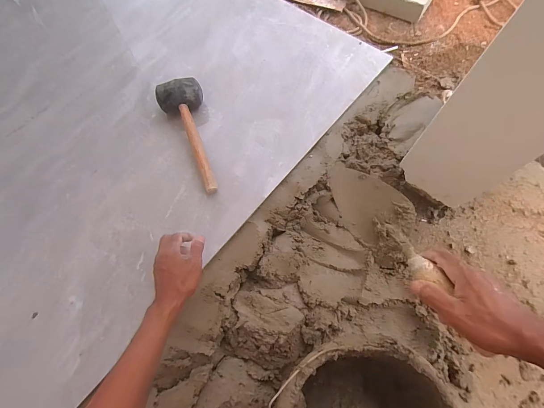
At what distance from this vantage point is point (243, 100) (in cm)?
73.2

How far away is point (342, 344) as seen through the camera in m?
0.409

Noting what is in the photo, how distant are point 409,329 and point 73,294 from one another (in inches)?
26.03

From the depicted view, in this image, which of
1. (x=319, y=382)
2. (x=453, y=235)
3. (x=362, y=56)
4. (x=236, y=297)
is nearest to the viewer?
(x=319, y=382)

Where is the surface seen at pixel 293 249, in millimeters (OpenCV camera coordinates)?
(45, 96, 600)

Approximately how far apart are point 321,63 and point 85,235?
0.713 metres

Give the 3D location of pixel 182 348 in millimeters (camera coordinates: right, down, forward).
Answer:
(-167, 268, 529)

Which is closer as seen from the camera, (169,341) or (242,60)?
(169,341)

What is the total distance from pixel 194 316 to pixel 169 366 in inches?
3.60

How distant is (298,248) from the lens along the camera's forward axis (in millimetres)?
607

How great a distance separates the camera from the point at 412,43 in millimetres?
1082

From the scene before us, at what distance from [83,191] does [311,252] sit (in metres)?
0.518

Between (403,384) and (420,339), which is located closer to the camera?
(403,384)

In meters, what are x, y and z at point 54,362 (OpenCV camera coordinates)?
(-0.391, 0.285, 0.513)

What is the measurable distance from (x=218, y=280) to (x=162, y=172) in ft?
0.913

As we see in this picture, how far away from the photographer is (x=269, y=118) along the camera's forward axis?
2.328ft

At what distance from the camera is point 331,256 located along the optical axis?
626 mm

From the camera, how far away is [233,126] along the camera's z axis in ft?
2.297

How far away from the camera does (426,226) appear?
2.142 ft

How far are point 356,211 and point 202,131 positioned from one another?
433 millimetres

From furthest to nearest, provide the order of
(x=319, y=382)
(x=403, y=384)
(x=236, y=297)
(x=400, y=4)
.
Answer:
(x=400, y=4) > (x=236, y=297) > (x=319, y=382) > (x=403, y=384)

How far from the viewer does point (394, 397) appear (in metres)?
0.465

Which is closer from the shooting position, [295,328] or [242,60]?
[295,328]
